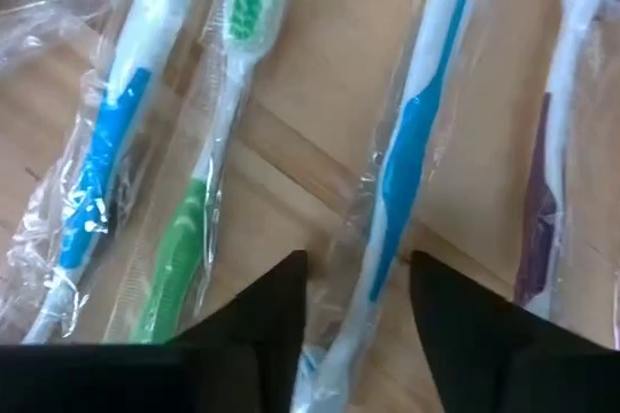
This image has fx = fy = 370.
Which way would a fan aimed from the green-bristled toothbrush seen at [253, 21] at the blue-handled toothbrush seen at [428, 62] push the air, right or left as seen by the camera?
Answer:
right
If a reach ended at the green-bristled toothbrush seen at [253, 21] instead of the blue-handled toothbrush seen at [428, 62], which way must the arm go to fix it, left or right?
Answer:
right
